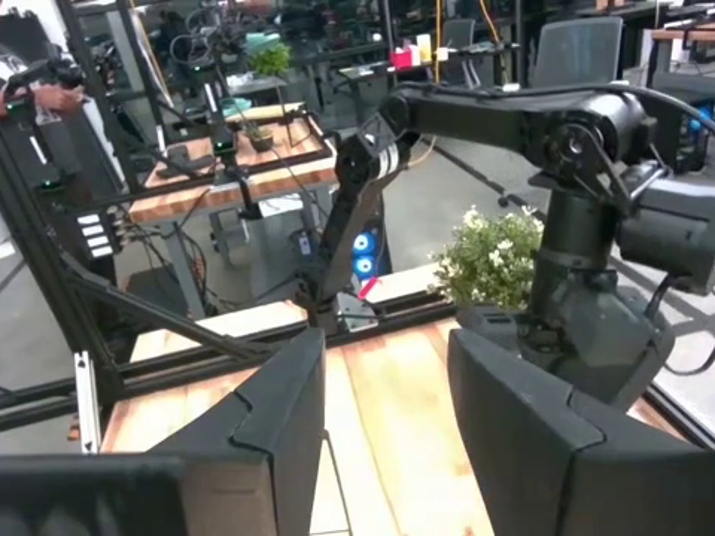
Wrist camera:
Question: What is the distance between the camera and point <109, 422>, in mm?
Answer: around 737 mm

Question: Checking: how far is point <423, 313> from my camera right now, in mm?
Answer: around 841 mm

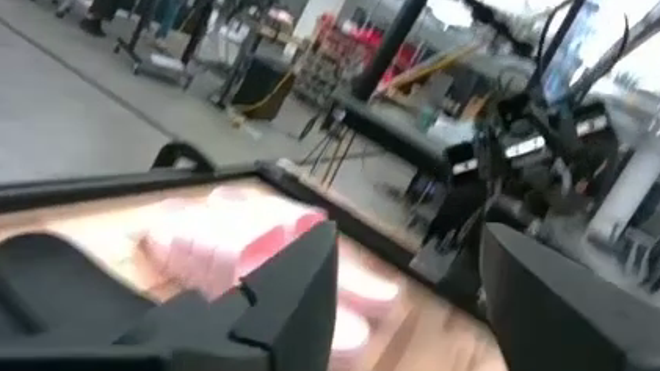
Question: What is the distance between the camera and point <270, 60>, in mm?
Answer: around 3740 mm

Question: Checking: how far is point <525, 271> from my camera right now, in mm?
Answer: around 80 mm

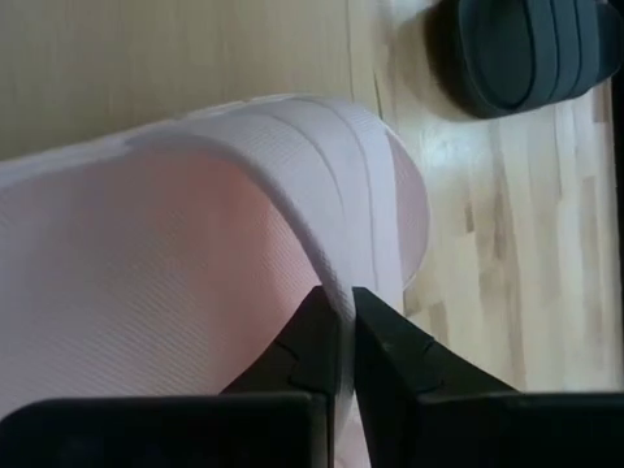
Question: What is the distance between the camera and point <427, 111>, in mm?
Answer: around 299 mm

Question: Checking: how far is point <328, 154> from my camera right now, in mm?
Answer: around 127 mm

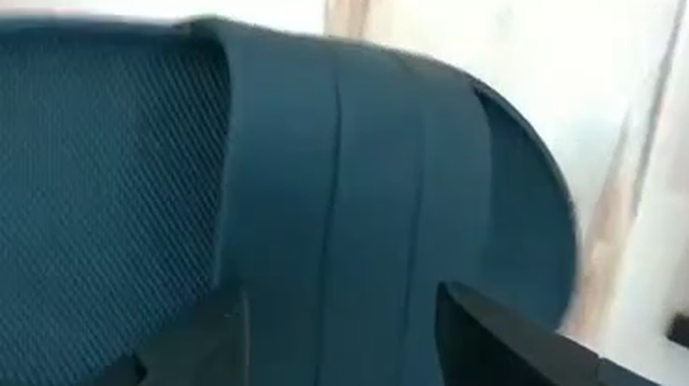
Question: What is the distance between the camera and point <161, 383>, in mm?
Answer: around 65 mm

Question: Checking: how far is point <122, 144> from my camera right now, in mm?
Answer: around 133 mm

